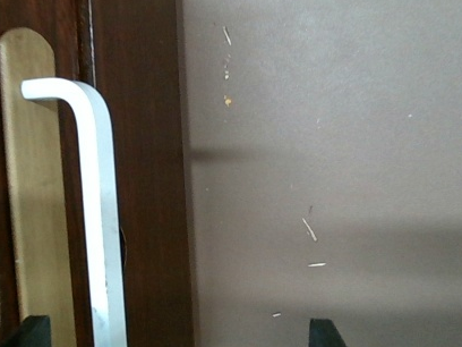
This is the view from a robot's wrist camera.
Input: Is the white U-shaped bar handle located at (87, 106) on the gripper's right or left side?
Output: left
